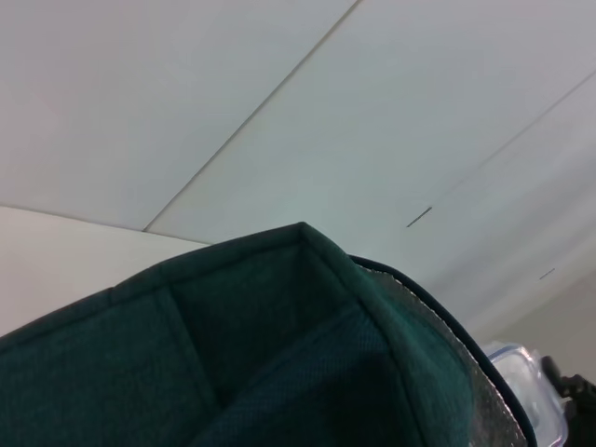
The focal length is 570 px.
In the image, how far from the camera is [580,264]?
1.416m

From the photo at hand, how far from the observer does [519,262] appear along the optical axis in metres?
1.152

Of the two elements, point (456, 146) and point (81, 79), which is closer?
point (81, 79)

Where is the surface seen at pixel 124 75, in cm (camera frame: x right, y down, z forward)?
(-11.0, -9.9, 37.4)

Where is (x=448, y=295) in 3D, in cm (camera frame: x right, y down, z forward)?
(30.7, 13.7, 112.2)

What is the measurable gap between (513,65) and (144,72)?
1.215ft

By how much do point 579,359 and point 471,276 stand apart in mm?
729

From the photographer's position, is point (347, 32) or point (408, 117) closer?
point (347, 32)

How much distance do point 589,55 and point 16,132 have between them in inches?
22.22

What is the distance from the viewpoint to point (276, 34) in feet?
1.317

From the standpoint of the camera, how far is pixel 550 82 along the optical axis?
0.622 metres

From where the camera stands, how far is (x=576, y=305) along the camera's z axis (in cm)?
159.7

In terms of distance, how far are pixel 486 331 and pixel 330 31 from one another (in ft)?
4.365

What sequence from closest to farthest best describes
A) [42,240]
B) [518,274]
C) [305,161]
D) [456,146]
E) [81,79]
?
[81,79]
[42,240]
[305,161]
[456,146]
[518,274]

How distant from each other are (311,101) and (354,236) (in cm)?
27.9

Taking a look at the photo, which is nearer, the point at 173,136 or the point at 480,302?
the point at 173,136

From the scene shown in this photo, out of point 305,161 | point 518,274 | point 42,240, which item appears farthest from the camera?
point 518,274

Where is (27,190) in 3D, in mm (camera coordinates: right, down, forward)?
(-192, -26, 416)

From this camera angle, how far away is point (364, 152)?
570mm

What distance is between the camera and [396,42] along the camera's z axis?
46.2 cm

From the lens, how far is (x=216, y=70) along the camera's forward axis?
403mm

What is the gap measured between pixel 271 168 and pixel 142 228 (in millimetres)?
129

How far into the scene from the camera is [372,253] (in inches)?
31.04
